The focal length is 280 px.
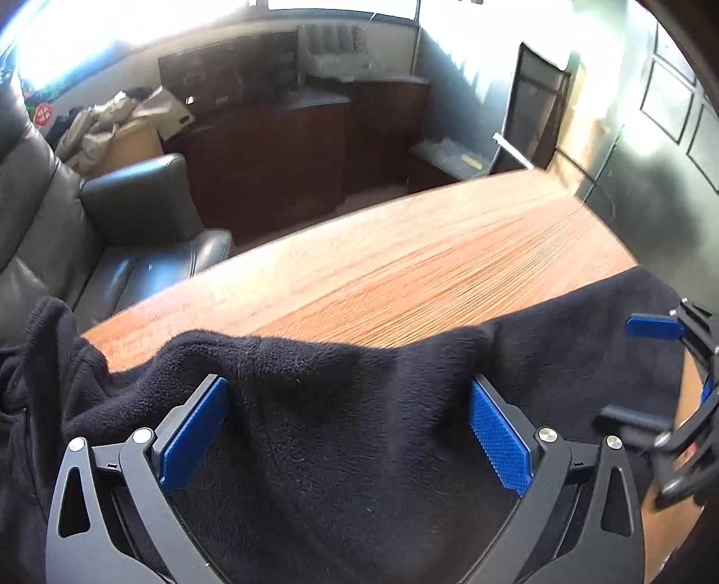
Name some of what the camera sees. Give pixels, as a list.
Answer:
- grey leather armchair [112,215]
- black fleece garment [341,431]
- wooden table [404,260]

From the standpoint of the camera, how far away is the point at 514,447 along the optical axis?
2.47 inches

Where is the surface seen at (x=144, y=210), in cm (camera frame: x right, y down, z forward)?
(-59.8, -25.8, 63.1)

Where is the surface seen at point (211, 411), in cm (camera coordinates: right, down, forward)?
(-5.2, 4.3, 9.1)

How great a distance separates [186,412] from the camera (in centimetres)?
7.6

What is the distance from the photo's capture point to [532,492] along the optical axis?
1.61 inches

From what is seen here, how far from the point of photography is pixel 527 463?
0.054 m

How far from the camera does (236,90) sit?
87.7cm

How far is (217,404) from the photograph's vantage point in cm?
9.7

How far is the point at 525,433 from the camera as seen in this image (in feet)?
0.212

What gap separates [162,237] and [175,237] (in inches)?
1.93

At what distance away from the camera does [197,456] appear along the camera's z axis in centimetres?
7.2
